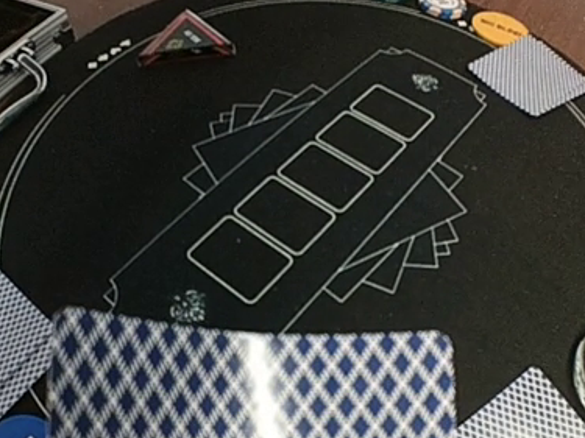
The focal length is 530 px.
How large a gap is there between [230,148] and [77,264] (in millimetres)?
111

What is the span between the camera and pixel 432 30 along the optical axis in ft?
1.270

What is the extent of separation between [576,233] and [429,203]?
3.51 inches

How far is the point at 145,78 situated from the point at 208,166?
0.331ft

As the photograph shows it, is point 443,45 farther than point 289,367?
Yes

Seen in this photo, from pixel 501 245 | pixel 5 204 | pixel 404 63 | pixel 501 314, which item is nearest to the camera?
pixel 501 314

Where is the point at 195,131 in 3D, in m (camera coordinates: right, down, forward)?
(-0.059, -0.054, 0.318)

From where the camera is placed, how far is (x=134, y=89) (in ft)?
1.132

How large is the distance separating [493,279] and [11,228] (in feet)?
0.883

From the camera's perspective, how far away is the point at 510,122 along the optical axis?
32.5 cm

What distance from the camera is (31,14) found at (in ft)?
1.226

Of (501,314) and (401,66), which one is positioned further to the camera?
(401,66)

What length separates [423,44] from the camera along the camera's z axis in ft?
1.229

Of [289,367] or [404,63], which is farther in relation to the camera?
[404,63]

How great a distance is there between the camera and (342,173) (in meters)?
0.297

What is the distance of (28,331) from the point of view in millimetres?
237

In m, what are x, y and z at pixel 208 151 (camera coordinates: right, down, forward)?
(-0.050, -0.040, 0.307)

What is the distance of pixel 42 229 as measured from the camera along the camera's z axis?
0.275m

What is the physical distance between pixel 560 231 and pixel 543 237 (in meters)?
0.013

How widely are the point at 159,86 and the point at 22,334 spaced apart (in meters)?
0.190

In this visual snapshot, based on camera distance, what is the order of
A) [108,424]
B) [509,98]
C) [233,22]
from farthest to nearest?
[233,22], [509,98], [108,424]

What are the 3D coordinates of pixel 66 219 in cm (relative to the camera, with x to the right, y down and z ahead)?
(-12.8, -0.2, 27.9)

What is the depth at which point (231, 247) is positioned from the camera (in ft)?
0.876
